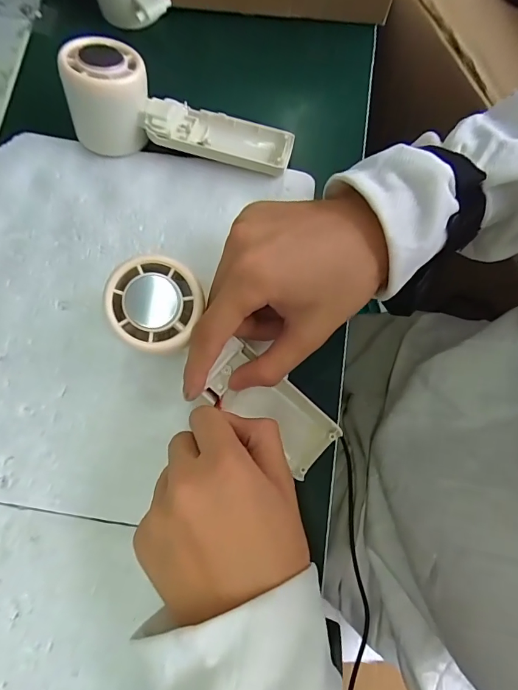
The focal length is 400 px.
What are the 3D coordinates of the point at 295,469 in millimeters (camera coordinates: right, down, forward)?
(24, 82, 255)

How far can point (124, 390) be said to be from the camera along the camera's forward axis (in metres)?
0.273

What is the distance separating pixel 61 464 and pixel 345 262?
0.217 meters

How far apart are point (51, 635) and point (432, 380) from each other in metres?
0.325

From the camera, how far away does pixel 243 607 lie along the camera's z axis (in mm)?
165

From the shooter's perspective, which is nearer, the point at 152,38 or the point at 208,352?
the point at 208,352

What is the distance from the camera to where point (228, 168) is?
0.315 metres

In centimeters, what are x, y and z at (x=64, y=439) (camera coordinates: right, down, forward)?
(-12.7, 6.4, 26.6)

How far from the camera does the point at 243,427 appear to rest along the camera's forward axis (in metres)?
0.231

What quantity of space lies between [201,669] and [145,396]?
159 millimetres

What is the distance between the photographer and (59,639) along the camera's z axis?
0.232m

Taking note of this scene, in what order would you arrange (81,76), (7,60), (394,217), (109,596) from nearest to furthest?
(394,217) → (109,596) → (81,76) → (7,60)

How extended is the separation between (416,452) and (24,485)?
0.280m

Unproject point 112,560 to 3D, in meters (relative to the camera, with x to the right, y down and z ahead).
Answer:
(-0.090, 0.135, 0.245)

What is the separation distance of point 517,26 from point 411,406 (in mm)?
363

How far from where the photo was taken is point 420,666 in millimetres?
303

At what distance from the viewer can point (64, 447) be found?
10.42 inches

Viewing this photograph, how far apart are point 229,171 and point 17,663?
1.150 feet

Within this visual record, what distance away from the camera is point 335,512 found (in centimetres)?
35.8

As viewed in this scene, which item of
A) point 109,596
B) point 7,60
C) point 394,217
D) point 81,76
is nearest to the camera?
point 394,217

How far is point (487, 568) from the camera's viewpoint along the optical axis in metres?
0.212

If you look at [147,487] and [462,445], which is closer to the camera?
[147,487]
